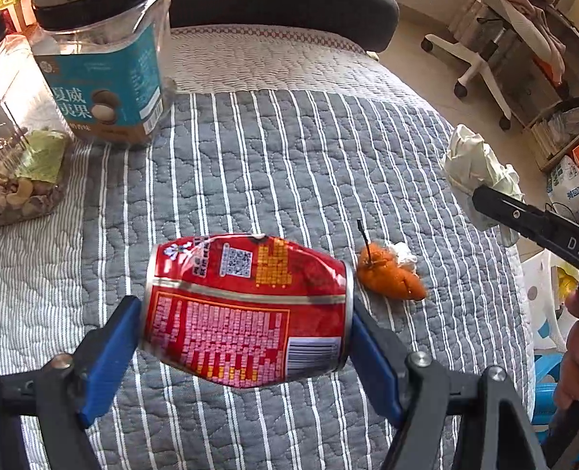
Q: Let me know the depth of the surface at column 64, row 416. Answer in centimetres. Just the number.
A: 4.3
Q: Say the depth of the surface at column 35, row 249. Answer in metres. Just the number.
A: 0.178
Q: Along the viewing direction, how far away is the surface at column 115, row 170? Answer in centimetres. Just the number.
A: 22.4
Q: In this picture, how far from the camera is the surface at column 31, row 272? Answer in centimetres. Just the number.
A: 17.1
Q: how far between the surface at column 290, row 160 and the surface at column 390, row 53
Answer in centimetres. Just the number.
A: 104.3
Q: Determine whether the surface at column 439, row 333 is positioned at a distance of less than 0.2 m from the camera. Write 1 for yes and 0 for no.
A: 0
